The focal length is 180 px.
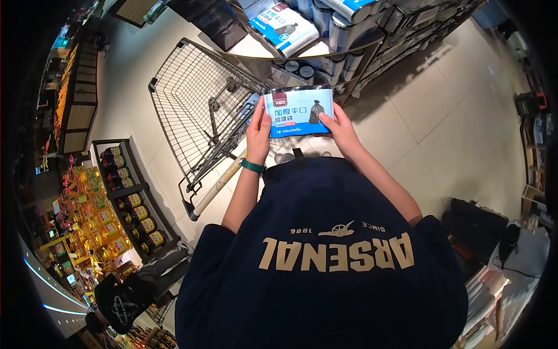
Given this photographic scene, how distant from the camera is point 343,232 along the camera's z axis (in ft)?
0.814

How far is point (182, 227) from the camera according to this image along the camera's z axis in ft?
5.295

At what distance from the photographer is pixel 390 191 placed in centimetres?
32.9

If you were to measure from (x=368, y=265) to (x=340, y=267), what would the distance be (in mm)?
37

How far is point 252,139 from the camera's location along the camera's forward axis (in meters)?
0.394

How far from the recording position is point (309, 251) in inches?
8.76

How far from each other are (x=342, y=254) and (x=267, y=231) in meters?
0.127

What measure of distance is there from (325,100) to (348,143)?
0.367 ft

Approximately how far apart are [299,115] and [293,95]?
0.048 m

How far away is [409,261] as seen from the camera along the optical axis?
174mm

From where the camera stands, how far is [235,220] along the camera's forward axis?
0.388m

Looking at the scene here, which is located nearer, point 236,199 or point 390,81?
point 236,199

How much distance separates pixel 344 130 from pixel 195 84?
3.334 ft

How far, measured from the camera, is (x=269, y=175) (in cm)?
55.5

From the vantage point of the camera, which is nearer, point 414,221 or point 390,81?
point 414,221

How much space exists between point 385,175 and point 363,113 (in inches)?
41.74

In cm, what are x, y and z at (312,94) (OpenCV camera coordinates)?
(5.9, -18.1, 36.7)

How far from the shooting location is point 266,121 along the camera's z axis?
0.382m

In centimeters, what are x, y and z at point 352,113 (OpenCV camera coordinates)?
(49.6, -47.0, 122.2)

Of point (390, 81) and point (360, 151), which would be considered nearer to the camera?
point (360, 151)

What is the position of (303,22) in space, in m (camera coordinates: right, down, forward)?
(0.040, -0.351, 0.296)
